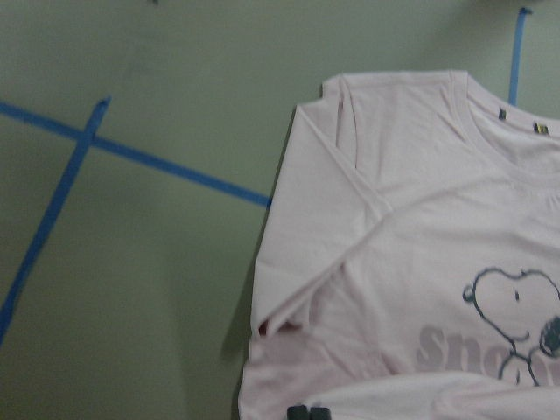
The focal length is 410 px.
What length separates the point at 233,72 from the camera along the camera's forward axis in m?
0.397

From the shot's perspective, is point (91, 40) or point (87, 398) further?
point (91, 40)

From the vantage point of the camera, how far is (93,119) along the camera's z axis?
352 millimetres

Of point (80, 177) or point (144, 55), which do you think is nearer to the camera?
point (80, 177)

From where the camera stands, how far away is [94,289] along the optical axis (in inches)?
12.51

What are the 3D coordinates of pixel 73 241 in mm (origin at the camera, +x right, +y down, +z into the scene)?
(-164, 23, 323)

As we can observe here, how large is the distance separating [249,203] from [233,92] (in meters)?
0.112

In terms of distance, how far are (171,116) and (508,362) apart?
1.269 ft

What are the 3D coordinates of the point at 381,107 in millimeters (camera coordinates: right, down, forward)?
(105, -110, 425)

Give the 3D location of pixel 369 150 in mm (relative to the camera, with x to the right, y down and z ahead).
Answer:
(89, -63, 408)

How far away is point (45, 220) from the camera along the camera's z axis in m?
0.322

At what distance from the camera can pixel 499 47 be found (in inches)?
19.15

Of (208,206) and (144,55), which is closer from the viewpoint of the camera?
(208,206)

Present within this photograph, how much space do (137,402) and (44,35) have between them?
1.059ft

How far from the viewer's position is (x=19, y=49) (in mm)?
353

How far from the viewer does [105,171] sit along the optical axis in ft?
1.124

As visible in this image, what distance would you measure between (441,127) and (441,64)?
0.080 meters

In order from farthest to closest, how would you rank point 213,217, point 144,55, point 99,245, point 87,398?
point 144,55 → point 213,217 → point 99,245 → point 87,398

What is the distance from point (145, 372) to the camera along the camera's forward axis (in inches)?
12.24

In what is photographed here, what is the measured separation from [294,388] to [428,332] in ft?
0.437

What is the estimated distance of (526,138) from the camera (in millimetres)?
457

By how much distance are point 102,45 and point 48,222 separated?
0.170m

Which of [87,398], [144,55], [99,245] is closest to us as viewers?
[87,398]
